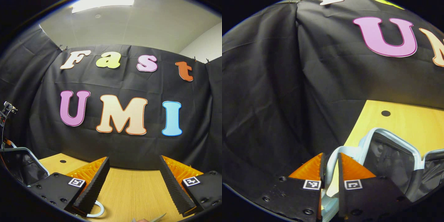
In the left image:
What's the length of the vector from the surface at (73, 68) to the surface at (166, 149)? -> 44.0in.
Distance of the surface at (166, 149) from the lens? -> 23.3in.
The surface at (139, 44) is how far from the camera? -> 68.7in.
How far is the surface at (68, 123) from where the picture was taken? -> 27.5in.
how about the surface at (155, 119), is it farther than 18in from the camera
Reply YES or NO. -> YES.
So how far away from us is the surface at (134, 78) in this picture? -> 29.0in.
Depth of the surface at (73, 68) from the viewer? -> 32.1in.
